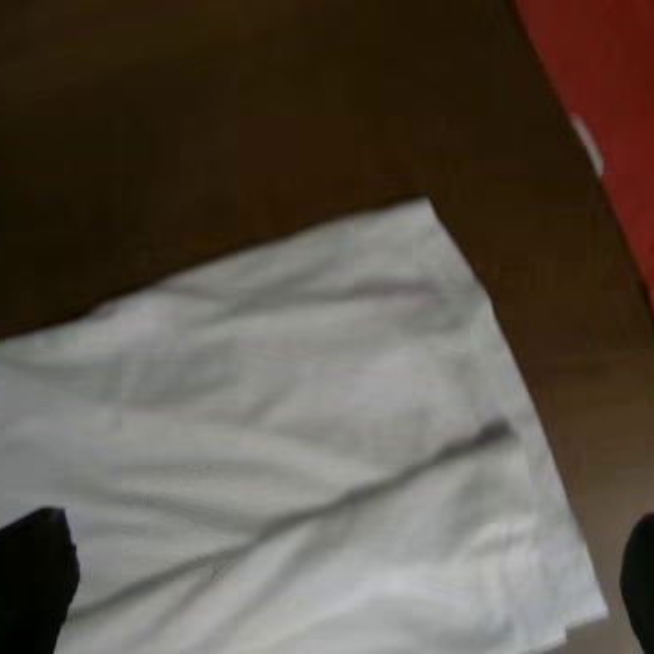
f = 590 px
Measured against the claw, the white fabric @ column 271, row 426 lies left.
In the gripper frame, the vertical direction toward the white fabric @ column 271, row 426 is down.
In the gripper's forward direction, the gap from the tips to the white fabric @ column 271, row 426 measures 23.7 cm.
